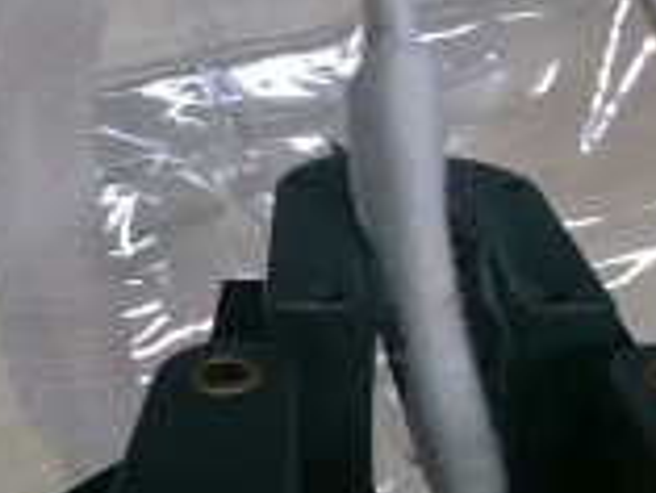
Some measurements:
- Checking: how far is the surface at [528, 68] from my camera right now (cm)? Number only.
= 31.6
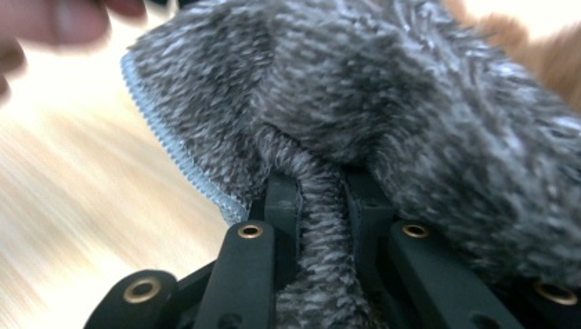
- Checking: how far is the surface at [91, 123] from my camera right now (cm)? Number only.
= 21.5
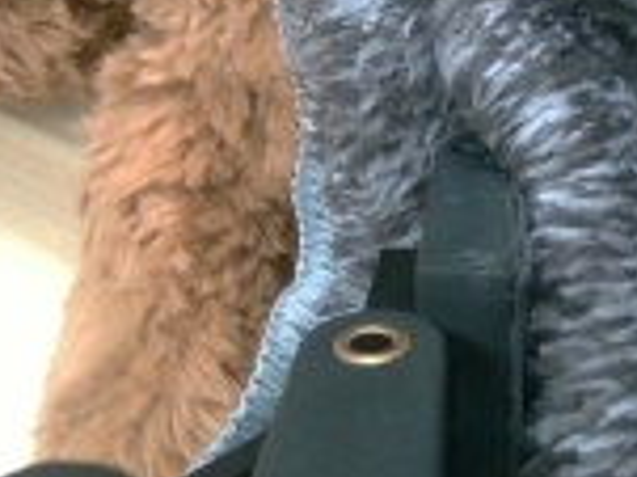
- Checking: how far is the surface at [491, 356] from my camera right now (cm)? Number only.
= 7.5
